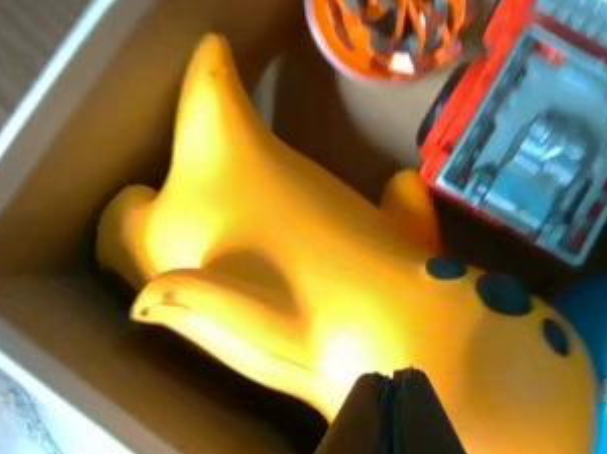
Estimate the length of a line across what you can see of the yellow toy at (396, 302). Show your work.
Physical size: about 12.1 cm
Edge pixels: (169, 173), (595, 416)
Size in pixels = sqrt((595 - 169)^2 + (416 - 173)^2) = 490 px
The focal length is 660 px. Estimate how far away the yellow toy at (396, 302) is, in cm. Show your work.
Depth = focal length * physical size / size in pixels = 660 * 12.1 / 490 = 16.3 cm
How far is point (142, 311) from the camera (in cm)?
14.0
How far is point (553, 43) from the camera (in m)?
0.158
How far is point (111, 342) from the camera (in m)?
0.163
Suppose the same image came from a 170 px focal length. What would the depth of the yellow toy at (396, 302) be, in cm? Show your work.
Depth = focal length * physical size / size in pixels = 170 * 12.1 / 490 = 4.2 cm
